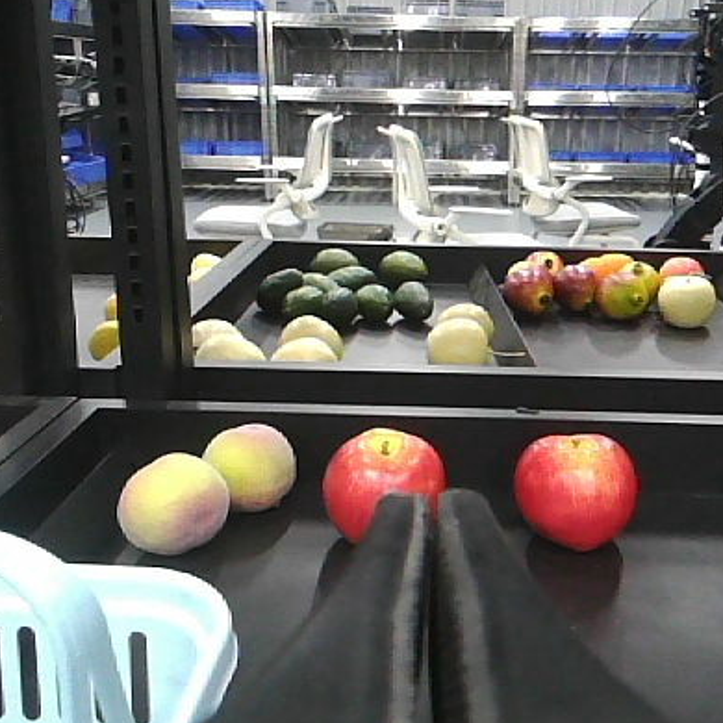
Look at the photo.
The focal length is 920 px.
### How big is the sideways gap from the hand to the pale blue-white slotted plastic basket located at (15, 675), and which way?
Left: 7 inches

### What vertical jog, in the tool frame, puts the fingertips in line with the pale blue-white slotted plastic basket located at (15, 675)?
Down: 8 inches

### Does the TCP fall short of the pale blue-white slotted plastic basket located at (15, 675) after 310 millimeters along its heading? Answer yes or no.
No

